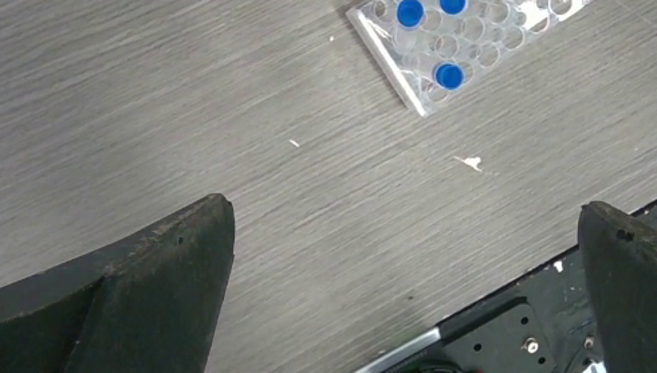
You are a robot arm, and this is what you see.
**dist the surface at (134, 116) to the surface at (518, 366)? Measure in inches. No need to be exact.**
13 inches

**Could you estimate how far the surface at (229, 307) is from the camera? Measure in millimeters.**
403 millimeters

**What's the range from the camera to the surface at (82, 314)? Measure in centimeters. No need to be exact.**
9 centimeters

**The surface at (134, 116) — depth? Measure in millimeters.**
358 millimeters

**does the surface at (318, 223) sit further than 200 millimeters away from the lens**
yes

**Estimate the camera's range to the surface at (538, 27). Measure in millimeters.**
331 millimeters

